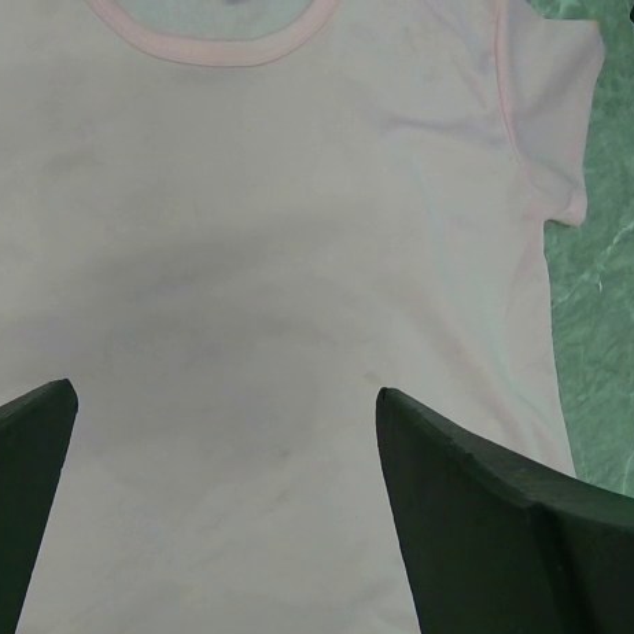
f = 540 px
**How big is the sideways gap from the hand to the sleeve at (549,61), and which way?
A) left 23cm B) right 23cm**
B

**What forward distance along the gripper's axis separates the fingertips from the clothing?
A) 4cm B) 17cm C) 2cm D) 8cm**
B

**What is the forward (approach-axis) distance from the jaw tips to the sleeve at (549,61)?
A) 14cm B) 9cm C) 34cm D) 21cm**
C

